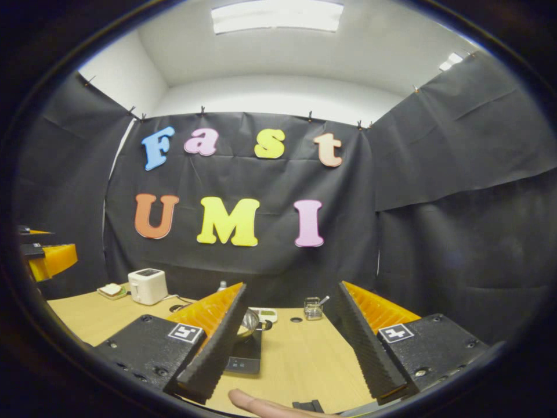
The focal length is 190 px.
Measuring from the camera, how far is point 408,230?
2.499ft

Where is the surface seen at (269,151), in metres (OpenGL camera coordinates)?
(-0.064, 0.434, -1.193)

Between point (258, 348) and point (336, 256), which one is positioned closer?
point (258, 348)

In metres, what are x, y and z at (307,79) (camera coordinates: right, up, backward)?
(0.306, 1.761, -1.675)

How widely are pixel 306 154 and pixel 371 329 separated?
123.5 cm

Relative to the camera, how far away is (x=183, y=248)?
97.4 cm

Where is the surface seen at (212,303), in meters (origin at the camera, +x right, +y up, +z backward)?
(-0.048, -0.075, -0.108)

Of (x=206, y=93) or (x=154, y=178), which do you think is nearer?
(x=154, y=178)

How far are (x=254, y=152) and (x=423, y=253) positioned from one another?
3.914ft

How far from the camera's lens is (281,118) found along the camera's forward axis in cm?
126.2

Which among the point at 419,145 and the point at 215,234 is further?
the point at 215,234

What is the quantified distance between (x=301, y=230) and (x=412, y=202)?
64.0cm

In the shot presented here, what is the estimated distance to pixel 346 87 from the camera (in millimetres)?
1612

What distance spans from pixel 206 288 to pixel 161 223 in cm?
52.2

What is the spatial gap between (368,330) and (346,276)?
103.9 centimetres

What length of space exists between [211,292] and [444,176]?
4.564 ft

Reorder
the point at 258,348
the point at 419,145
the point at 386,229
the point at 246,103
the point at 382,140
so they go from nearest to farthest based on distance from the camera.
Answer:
the point at 258,348 → the point at 419,145 → the point at 386,229 → the point at 382,140 → the point at 246,103

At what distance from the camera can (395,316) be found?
0.077 meters

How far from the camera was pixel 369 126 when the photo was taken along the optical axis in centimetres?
122.9

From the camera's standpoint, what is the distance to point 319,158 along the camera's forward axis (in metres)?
1.183

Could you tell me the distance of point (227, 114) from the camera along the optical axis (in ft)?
4.043

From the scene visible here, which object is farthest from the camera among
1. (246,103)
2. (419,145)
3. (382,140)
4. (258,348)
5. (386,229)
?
(246,103)

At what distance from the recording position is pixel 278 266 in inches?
39.44
